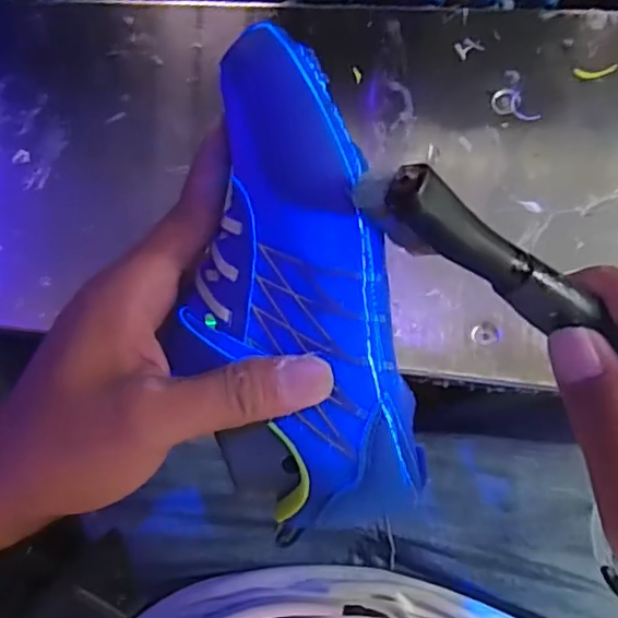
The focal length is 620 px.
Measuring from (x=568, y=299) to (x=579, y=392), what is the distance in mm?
30

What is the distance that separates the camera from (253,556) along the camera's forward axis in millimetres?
489

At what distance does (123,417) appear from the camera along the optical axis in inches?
7.27

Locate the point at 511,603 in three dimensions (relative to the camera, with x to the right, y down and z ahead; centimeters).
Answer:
(14.2, 21.5, 46.9)

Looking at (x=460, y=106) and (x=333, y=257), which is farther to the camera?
(x=460, y=106)

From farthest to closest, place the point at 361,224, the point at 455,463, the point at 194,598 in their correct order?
the point at 455,463 → the point at 194,598 → the point at 361,224

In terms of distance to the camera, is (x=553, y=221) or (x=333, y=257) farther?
(x=553, y=221)

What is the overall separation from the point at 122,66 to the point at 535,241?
0.971 feet

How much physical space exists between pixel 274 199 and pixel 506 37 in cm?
29.2

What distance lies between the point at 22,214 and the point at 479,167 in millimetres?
302

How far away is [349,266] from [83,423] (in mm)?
99

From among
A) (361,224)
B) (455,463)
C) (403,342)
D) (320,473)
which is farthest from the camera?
(455,463)

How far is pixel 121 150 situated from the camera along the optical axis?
41.5cm

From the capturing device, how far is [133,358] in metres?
0.203

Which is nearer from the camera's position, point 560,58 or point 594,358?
point 594,358

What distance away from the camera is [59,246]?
1.306 feet

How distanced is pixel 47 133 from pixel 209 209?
0.828 feet

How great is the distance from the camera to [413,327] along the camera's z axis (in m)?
0.395

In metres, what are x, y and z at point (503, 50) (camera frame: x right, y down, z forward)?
(0.119, -0.163, 0.432)

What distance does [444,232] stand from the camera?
0.192m

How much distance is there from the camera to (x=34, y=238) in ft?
1.313

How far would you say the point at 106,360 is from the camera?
0.640 feet

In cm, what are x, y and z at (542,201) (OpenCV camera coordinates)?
(13.8, -6.4, 41.4)
